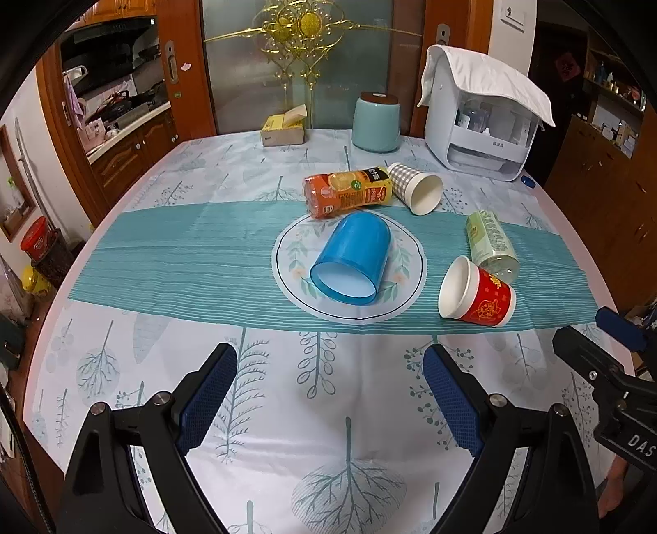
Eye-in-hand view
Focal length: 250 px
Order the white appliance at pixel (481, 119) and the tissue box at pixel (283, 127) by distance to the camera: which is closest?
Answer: The white appliance.
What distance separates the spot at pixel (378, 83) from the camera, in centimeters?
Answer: 55.0 centimeters.
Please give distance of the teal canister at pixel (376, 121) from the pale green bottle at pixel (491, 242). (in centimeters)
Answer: 37.1 centimeters.
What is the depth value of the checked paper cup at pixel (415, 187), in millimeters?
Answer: 340 millimeters.
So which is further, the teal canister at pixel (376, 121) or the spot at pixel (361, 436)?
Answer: The teal canister at pixel (376, 121).
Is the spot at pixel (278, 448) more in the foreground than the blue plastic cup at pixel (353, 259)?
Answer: Yes.
